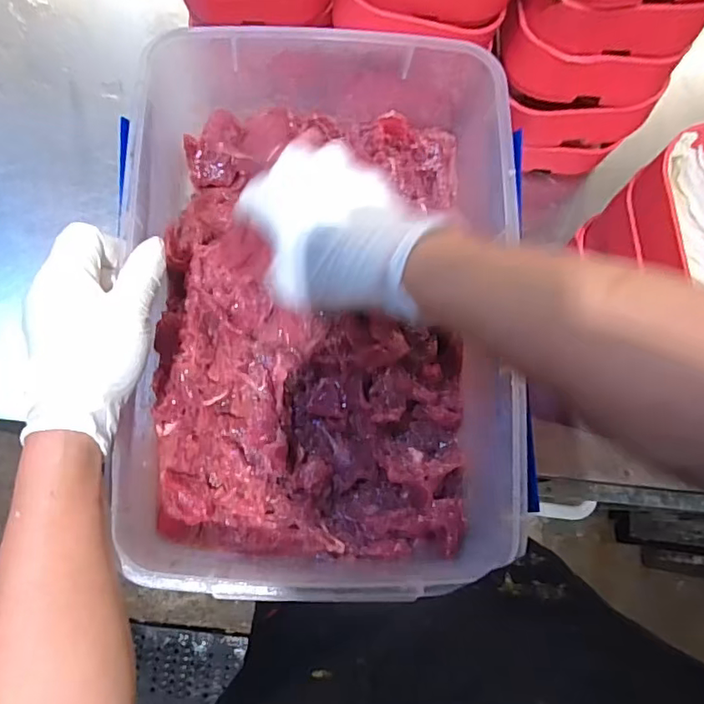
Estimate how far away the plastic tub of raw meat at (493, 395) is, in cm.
38.5
